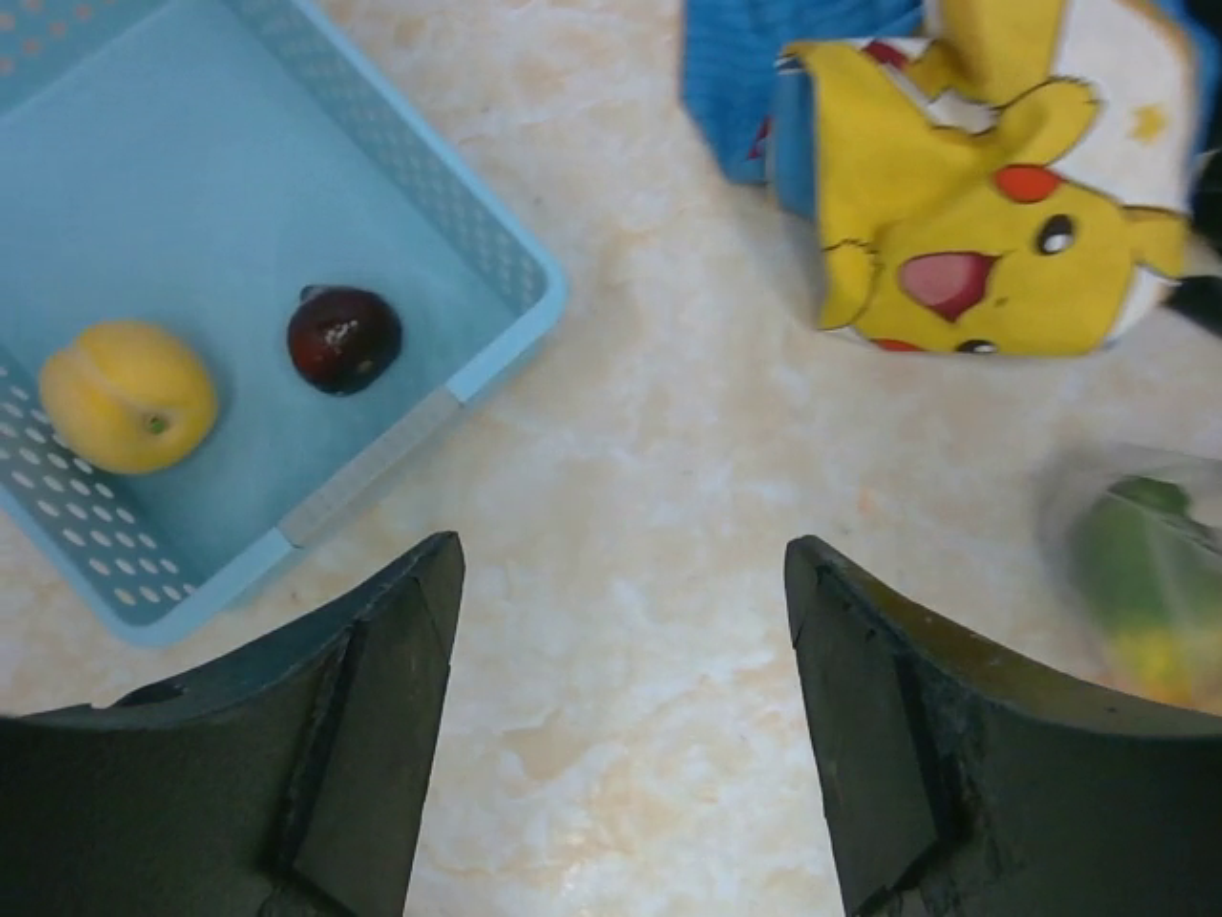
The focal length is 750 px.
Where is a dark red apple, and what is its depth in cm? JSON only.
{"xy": [346, 333], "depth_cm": 32.3}
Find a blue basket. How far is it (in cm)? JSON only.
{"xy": [210, 161], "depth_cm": 37.2}
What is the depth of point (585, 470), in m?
0.364
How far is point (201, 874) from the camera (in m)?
0.064
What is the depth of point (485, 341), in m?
0.368
